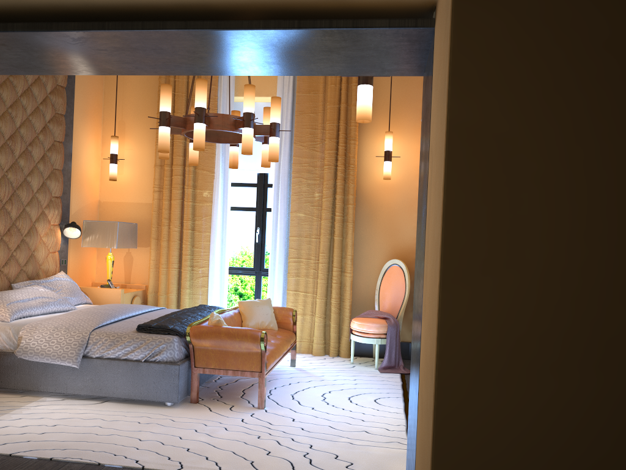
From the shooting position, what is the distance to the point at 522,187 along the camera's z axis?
147 centimetres

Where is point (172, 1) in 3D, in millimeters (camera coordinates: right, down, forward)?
(-548, -955, 2116)

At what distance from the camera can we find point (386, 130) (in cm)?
628

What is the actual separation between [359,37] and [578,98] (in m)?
0.98

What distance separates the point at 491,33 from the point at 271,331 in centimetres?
412

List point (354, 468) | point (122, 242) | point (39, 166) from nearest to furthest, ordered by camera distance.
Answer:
point (354, 468) < point (39, 166) < point (122, 242)

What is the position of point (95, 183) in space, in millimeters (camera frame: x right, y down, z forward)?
(-2664, -773, 6643)

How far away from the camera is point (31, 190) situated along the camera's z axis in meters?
5.30

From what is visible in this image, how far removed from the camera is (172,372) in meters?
4.03

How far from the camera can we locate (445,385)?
58.8 inches

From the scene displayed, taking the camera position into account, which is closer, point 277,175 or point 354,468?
point 354,468

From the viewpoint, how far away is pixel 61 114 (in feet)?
18.9

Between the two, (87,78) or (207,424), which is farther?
(87,78)

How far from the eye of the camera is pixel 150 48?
94.3 inches

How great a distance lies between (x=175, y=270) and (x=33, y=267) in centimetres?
154

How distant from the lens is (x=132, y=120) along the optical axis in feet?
21.9

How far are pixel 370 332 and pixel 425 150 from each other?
11.8 feet

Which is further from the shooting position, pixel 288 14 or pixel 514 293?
pixel 288 14

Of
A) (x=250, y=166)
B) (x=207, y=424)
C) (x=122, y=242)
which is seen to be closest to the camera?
(x=207, y=424)

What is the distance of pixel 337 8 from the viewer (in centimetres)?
211

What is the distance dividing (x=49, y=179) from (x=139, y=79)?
184 centimetres

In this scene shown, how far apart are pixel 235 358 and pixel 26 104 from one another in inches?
128

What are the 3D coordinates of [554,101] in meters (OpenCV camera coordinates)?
(0.65, -0.39, 1.46)
